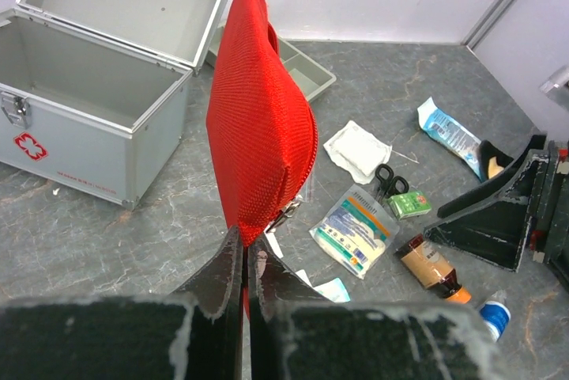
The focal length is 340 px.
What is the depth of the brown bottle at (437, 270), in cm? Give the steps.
Real size ≈ 4.3 cm
Opposite edges: (423, 284), (447, 262)
Size in the image = √((447 - 423)² + (284 - 262)²) = 33 px
Depth = focal length · real size / size in the image = 340 · 4.3 / 33 = 44.3 cm
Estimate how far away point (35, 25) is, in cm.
45.1
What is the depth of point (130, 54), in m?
0.45
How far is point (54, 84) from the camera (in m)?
0.51
